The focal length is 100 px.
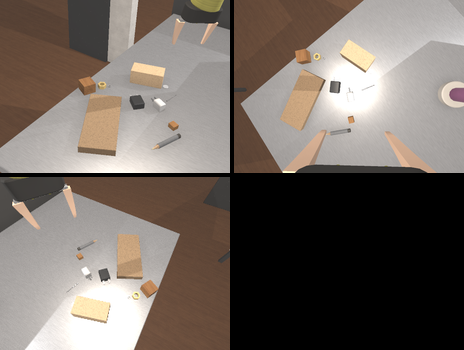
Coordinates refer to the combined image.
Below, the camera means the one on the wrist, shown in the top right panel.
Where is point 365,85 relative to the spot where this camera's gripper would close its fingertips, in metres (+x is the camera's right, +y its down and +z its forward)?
(0.055, -0.071, 0.245)

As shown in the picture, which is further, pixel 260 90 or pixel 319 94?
pixel 260 90

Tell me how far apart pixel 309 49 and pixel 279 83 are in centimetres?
19.8

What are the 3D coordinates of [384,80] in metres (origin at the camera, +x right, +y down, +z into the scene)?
(0.138, -0.023, 0.382)

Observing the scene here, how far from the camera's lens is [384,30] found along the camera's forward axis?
0.38 metres

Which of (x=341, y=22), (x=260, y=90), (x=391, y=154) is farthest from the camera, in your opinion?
(x=260, y=90)

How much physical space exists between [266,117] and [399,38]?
65.2 centimetres

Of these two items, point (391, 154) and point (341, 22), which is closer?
point (391, 154)

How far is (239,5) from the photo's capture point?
150.7cm

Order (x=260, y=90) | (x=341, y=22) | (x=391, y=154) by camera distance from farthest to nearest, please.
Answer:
(x=260, y=90), (x=341, y=22), (x=391, y=154)

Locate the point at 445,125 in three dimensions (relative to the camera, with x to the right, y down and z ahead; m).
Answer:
(0.343, 0.138, 0.355)

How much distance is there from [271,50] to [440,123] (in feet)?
6.29

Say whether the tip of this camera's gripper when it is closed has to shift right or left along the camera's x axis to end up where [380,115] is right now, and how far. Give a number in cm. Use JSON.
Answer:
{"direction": "right", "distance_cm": 11.2}

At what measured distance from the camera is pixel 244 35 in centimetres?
148.9

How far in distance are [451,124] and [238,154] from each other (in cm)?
248.0

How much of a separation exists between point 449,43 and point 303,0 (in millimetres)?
1757

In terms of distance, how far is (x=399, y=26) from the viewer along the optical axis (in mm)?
377

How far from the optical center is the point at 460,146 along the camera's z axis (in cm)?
34.8

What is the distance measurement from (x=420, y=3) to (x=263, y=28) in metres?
1.93

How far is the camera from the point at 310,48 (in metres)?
0.42

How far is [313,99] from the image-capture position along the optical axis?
0.39m

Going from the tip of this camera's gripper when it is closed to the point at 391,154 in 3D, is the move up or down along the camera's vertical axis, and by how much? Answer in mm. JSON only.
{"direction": "down", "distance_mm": 190}

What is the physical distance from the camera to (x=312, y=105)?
399 mm

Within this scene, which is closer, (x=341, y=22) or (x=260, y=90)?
(x=341, y=22)

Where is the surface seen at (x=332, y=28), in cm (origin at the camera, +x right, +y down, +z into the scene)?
(-6.6, -24.1, 41.0)

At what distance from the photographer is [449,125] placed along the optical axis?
353 millimetres

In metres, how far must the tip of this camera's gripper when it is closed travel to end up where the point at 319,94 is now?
0.30
